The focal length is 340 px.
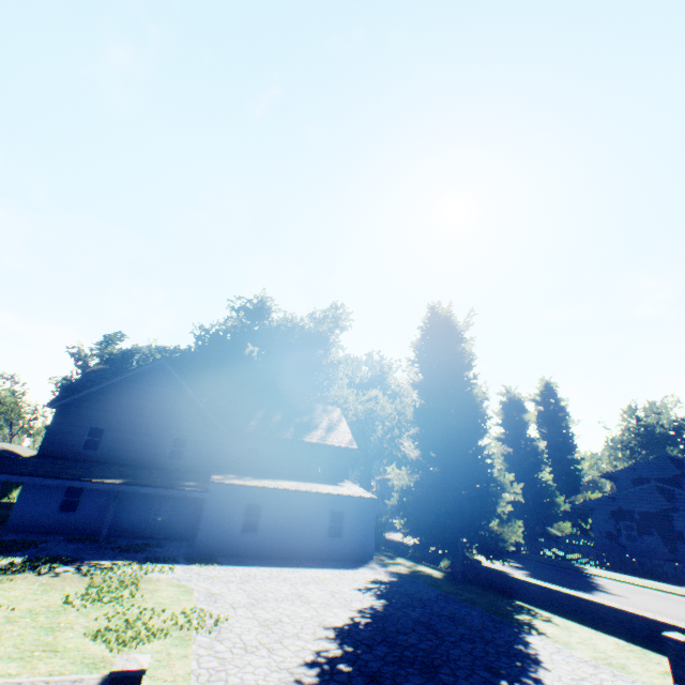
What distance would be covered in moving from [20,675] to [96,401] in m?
19.8

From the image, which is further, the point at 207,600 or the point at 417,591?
the point at 417,591

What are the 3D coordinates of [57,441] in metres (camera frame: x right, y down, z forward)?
(-17.59, 6.11, 21.12)

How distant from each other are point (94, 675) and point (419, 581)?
49.4 feet

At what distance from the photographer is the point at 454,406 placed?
20.4 m

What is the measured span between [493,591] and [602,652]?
659 cm

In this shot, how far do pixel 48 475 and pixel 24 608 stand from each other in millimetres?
9757

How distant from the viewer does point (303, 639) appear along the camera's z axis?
8.59m

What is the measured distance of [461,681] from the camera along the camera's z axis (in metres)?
7.29

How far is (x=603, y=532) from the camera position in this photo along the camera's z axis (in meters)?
29.3

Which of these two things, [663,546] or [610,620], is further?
[663,546]

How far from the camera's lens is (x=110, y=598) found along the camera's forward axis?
9914mm

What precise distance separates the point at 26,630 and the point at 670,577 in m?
32.9

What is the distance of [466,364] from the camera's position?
21750mm

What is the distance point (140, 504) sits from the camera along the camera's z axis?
2152cm

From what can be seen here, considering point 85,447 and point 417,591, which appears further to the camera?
point 85,447

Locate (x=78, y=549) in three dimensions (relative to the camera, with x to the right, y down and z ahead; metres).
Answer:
(-12.25, 9.62, 15.91)

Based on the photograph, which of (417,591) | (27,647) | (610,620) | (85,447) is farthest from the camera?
(85,447)

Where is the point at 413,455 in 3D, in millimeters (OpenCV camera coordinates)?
(4163, 6604, 20031)

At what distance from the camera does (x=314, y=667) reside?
7.27 metres

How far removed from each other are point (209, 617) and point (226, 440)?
16.0 m

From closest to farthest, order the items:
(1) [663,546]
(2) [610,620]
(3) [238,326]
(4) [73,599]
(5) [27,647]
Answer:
(5) [27,647], (4) [73,599], (2) [610,620], (1) [663,546], (3) [238,326]

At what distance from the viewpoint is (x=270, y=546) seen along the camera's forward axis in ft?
62.1
